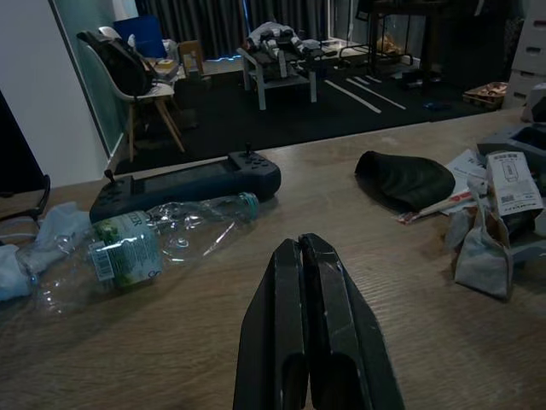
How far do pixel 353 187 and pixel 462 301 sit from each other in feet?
0.62

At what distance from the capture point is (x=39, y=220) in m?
0.34

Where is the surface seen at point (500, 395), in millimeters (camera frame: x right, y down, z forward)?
(124, 107, 195)

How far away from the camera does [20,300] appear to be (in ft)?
0.94

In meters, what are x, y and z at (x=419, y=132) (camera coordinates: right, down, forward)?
(0.222, -0.113, 0.547)

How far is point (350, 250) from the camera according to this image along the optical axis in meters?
0.31

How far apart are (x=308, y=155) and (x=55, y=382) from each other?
0.38m

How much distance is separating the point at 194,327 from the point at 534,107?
459mm

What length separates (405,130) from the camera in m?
0.56

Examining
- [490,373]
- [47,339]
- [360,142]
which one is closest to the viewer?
[490,373]

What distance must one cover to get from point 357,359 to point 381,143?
494mm

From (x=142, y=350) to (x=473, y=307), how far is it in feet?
0.77

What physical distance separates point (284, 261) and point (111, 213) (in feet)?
0.97

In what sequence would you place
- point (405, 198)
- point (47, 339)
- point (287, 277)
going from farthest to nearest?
point (405, 198) → point (47, 339) → point (287, 277)

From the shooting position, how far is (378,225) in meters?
0.34

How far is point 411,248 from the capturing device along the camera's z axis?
0.31 m

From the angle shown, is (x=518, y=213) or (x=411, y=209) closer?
(x=518, y=213)

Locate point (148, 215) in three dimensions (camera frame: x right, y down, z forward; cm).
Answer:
(-11.4, 0.9, 31.1)

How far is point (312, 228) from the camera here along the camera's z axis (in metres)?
0.35

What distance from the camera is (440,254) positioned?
299 mm

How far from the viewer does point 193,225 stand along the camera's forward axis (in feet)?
1.13

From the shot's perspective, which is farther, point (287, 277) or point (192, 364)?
point (192, 364)

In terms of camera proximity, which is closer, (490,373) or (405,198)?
(490,373)
